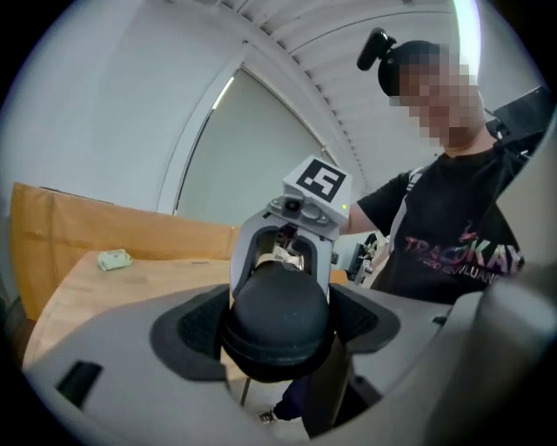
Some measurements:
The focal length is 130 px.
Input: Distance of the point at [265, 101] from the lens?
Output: 105.5 centimetres
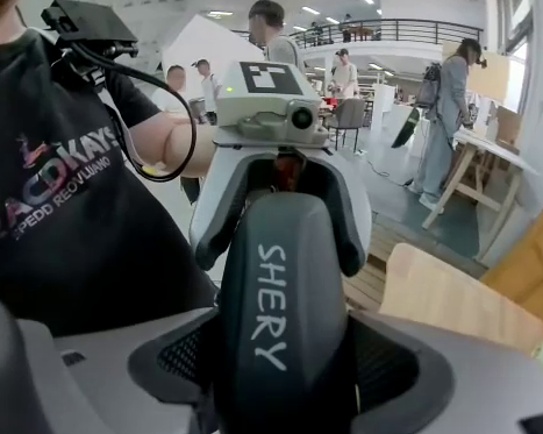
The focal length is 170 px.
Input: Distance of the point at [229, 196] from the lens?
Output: 10.1 centimetres
